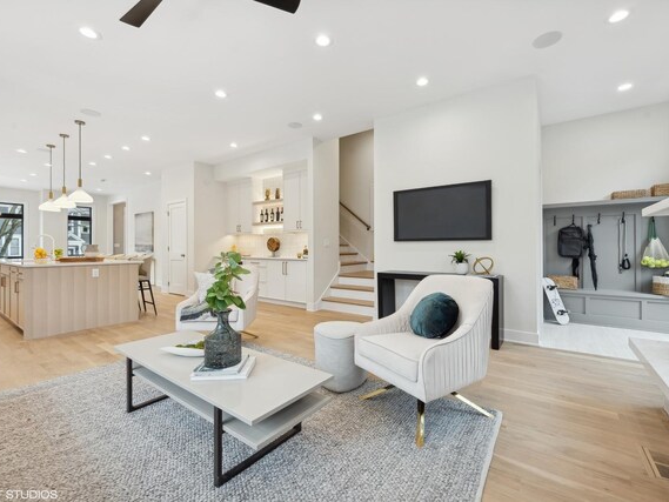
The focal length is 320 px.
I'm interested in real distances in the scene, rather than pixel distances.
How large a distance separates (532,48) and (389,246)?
8.66 ft

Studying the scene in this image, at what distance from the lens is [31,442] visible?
1.83 m

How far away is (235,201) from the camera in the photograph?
7292mm

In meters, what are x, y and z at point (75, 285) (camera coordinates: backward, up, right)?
(-4.23, -0.45, -3.38)

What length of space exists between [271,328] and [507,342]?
2920mm

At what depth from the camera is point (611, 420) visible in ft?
6.60

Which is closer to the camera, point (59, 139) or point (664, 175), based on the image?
point (664, 175)

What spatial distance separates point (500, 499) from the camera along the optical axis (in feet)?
4.61

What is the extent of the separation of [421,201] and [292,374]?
3129 mm

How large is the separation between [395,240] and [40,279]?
4.48 m

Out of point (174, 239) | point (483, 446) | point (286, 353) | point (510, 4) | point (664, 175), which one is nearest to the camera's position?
point (483, 446)

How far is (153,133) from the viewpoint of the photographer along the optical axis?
530 cm

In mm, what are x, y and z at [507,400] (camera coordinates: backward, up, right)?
(-2294, -1086, 1259)

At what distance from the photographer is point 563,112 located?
4.27 m

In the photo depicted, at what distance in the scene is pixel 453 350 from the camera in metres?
1.86

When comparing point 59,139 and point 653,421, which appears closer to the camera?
point 653,421

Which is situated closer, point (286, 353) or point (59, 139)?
point (286, 353)

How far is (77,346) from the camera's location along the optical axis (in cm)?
360

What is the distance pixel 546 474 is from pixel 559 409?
0.78 m

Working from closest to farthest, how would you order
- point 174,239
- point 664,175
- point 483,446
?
point 483,446 → point 664,175 → point 174,239

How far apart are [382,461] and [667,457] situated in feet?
4.95

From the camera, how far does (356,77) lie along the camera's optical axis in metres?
3.51

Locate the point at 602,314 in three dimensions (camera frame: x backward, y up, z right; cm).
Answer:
(-417, -85, 357)
